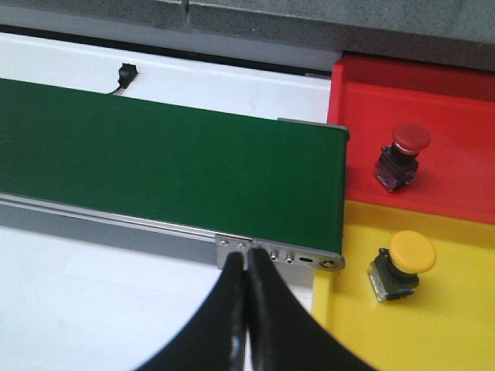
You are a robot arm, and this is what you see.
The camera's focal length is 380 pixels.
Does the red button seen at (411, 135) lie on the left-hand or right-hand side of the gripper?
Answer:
right
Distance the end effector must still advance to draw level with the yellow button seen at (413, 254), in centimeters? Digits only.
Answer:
17.6
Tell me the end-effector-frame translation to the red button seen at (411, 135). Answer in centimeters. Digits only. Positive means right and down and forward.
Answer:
[16.6, 2.8, 28.6]
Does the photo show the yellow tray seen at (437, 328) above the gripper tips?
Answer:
no
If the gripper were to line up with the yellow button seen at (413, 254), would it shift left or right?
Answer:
right
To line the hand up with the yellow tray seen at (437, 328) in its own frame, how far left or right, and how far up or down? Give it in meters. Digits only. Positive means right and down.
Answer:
[0.171, 0.183]
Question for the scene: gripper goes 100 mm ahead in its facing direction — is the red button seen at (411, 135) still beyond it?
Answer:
yes
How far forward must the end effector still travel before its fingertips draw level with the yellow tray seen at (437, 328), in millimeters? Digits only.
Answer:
184
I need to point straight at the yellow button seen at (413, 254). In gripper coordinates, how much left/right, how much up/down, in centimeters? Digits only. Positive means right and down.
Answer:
[13.4, 10.0]
